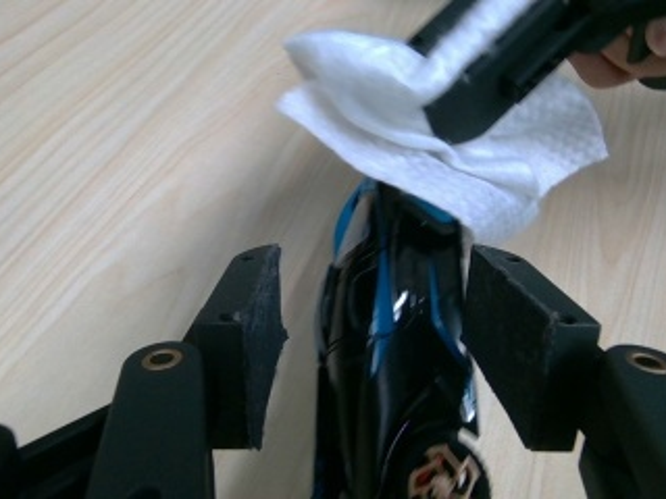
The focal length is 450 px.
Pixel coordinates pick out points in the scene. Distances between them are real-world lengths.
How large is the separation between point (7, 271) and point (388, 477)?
15.7 cm

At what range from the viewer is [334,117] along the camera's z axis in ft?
0.362

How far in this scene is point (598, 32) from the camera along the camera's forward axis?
113 mm

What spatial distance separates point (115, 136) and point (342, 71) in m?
0.136

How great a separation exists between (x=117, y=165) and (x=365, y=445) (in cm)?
15.9

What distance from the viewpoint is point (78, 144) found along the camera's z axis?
192mm

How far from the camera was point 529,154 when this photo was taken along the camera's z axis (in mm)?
130

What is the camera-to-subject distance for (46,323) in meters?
0.160

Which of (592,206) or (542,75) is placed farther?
(592,206)

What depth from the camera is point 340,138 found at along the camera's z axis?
0.111 metres

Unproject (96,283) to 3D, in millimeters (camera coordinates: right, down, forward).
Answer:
(-88, 13, 169)

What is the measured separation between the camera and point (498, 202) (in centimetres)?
12.4

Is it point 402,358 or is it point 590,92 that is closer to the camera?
point 402,358

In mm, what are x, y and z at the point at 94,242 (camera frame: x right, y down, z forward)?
(-93, -3, 175)

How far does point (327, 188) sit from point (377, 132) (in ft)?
0.306

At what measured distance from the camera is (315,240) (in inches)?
7.54

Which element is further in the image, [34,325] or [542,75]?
[34,325]
